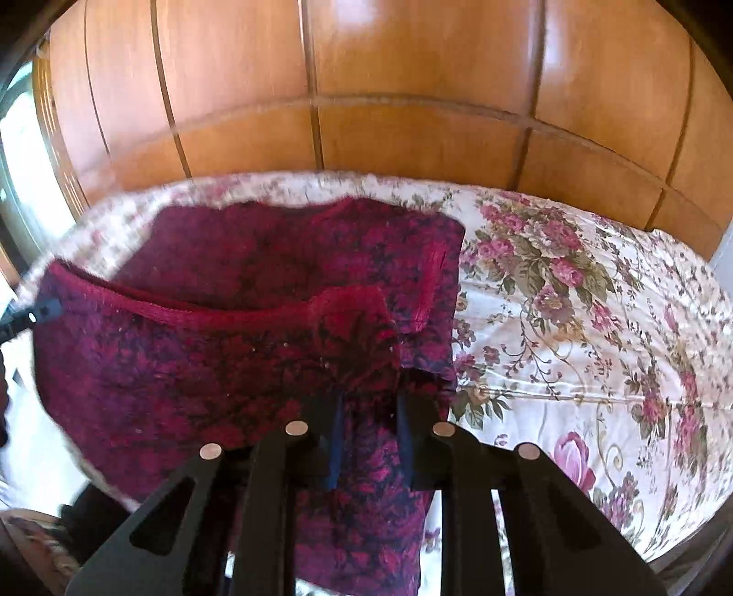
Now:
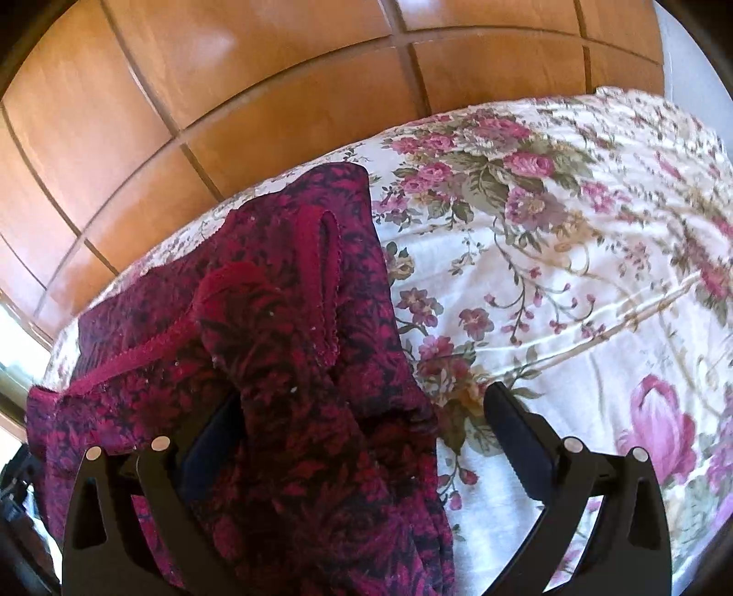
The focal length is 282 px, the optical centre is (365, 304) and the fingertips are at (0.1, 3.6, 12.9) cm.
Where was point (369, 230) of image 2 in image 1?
[456, 273]
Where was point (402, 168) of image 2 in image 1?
[481, 231]
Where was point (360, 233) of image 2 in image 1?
[452, 272]
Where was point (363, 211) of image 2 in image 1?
[457, 259]
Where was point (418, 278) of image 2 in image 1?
[466, 315]
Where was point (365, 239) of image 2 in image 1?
[453, 278]
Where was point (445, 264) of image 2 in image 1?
[486, 314]
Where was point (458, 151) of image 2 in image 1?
[524, 237]
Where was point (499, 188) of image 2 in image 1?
[538, 280]
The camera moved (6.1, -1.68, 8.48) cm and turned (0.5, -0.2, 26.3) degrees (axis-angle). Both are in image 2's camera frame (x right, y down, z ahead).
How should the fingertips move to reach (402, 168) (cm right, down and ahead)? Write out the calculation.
Match in image 1: (481, 231)
Lens distortion: too large to triangulate
Depth ≈ 26.0 cm
Right of the camera ≈ 3.8 cm
Down from the camera ≈ -13.8 cm
From the fingertips = (right, down, depth) - fingertips = (3.8, -13.8, 26.0) - (0.1, 3.6, 12.9) = (3.7, -17.4, 13.1) cm
Would the fingertips close on that exact spot? no
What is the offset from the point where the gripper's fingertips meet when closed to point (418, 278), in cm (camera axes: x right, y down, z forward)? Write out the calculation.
Match in image 1: (466, 315)
Lens distortion: too large to triangulate
Depth ≈ 17.3 cm
Right of the camera = (x - centre x) × depth / focal length = (418 - 365) × 17.3 / 282 = 3.3 cm
Down from the camera = (y - centre y) × depth / focal length = (278 - 304) × 17.3 / 282 = -1.6 cm
From the fingertips = (right, down, depth) - fingertips = (3.3, -1.6, 17.3) - (0.1, 3.6, 12.9) = (3.2, -5.2, 4.4) cm
Would the fingertips close on that exact spot? no
